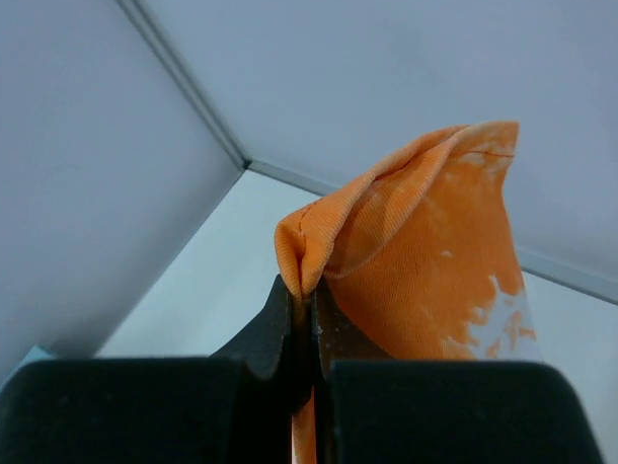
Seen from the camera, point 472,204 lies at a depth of 17.0cm.
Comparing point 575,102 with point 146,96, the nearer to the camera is point 575,102.
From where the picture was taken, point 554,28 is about 29.0cm away.
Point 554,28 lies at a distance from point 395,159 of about 24.8cm.
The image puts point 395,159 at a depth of 14.0cm.
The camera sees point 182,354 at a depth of 63.5cm.
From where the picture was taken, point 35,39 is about 52.2cm away.
